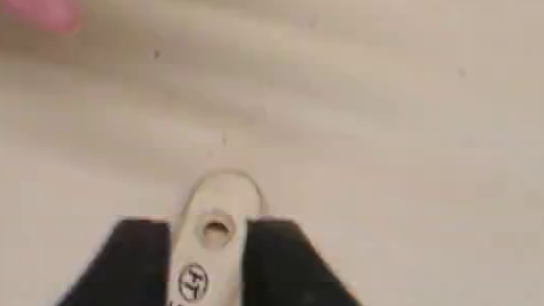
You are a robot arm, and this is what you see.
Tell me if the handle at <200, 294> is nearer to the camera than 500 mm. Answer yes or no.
Yes
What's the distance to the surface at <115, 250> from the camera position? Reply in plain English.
Depth: 104 mm.
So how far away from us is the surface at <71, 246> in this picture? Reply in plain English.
The surface at <71, 246> sits about 314 mm away.
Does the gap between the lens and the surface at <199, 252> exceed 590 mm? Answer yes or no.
No
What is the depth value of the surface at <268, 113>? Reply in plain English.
Approximately 340 mm.
